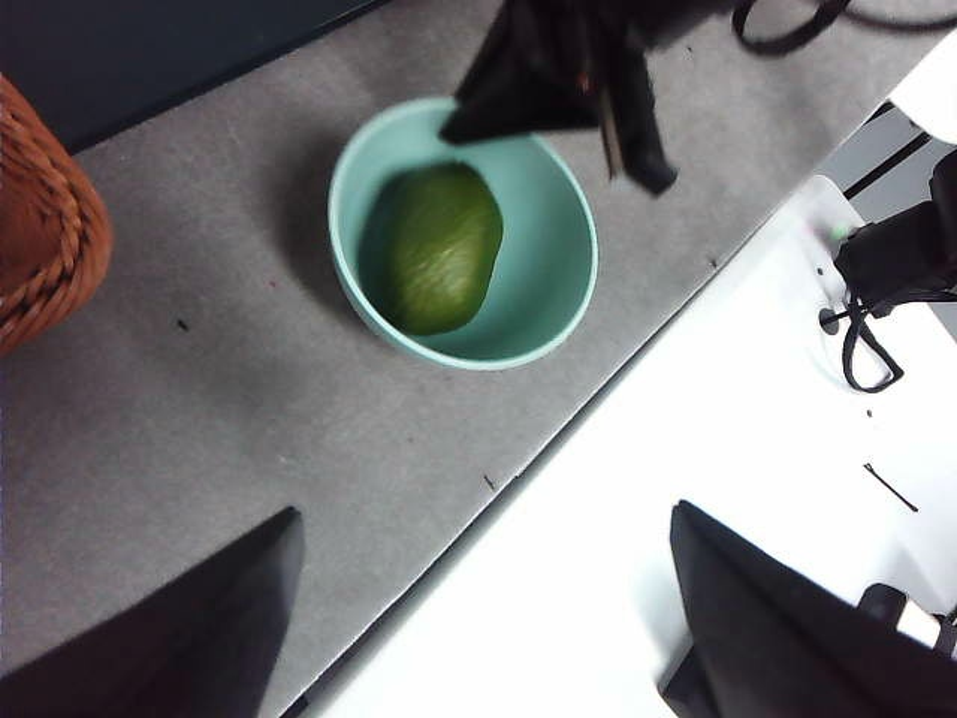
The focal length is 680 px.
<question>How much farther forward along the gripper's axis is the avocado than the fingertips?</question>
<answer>Approx. 7.5 in.</answer>
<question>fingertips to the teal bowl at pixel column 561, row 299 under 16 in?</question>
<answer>Yes.</answer>
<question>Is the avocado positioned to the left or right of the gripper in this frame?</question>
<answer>Left.</answer>
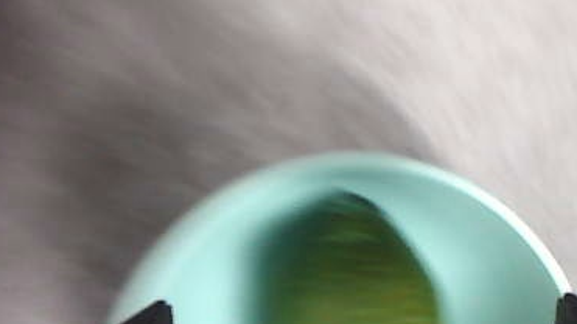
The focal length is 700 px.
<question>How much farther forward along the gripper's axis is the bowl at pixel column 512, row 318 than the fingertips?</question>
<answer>Approx. 2.5 in.</answer>
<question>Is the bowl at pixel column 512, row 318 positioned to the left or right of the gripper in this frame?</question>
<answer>Right.</answer>
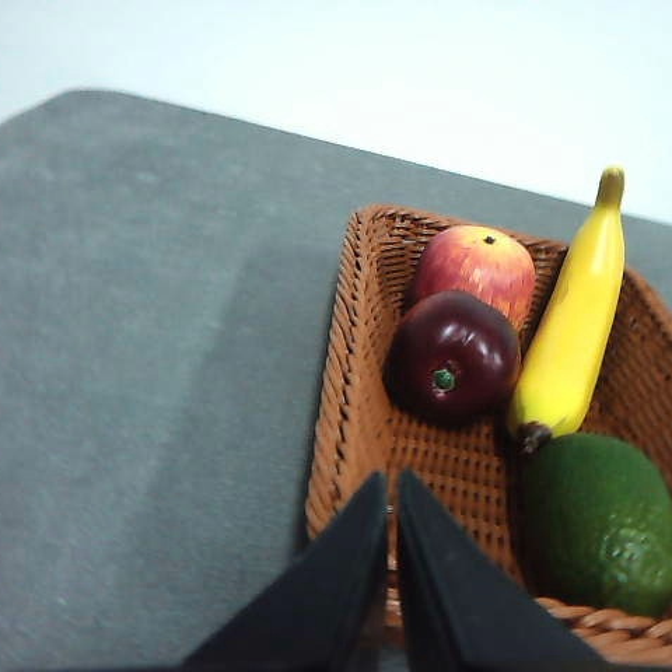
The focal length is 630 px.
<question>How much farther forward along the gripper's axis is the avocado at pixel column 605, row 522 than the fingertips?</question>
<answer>Approx. 3.2 in.</answer>
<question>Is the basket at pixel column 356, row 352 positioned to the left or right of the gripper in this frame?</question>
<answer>Left.</answer>
